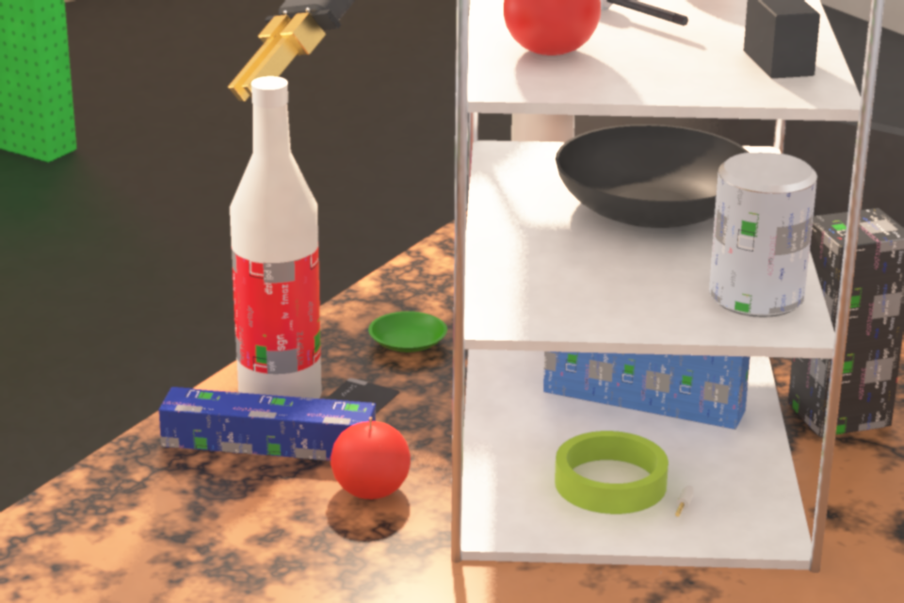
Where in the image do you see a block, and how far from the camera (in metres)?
(782,37), 1.407 metres

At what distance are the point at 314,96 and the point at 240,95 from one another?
2724 millimetres

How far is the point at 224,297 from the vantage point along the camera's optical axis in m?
3.525

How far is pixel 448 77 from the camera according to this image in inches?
179.61

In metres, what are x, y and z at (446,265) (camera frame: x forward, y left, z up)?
(2.033, 0.005, 0.038)

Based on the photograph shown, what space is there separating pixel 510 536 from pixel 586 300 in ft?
0.666

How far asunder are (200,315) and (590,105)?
216.5 centimetres

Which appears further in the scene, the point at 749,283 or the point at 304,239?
the point at 304,239

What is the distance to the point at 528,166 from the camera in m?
1.760

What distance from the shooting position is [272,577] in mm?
1525

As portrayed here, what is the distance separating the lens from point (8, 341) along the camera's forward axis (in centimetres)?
336.5

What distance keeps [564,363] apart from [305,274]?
24.8 cm

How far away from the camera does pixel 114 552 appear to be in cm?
155.3

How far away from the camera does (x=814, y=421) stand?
1731mm

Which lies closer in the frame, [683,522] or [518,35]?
[518,35]

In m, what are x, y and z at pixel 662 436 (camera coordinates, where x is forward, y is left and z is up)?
(1.706, -0.184, -0.118)

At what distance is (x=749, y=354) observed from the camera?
1.457 meters

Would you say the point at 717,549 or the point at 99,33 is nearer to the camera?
the point at 717,549
